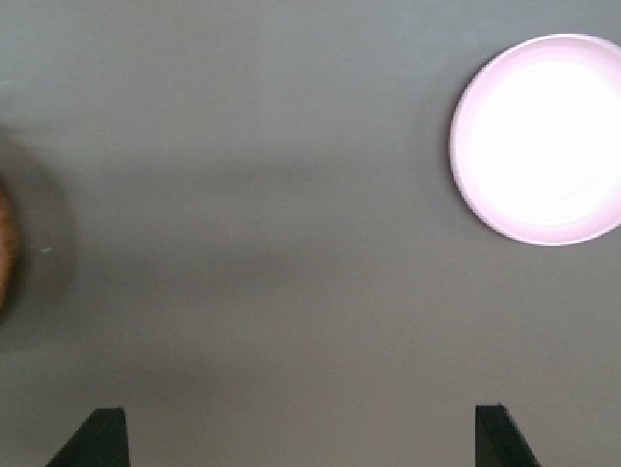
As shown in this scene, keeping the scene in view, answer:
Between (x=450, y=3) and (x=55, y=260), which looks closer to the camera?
(x=450, y=3)

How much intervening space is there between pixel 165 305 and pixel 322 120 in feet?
0.828

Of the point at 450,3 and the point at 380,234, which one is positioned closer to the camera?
the point at 450,3

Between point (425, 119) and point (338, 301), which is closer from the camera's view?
point (425, 119)

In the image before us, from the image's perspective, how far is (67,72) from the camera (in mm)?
590

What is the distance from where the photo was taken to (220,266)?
623mm

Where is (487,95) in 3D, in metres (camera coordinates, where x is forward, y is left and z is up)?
(0.544, -0.165, 0.128)

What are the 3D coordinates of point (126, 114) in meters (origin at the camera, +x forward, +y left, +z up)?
(0.594, 0.180, 0.117)

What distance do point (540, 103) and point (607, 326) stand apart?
9.39 inches

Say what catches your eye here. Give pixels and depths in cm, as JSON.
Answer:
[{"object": "pink plate", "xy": [559, 139], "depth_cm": 55.1}]

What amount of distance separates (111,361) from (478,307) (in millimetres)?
390

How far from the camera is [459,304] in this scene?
1.999 ft

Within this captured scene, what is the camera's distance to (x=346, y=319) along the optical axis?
2.048 feet

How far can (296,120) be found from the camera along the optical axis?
580 mm

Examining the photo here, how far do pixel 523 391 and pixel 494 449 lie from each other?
0.541 metres

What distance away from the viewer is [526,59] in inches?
21.02

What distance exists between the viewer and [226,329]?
639 mm

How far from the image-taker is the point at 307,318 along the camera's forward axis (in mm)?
628
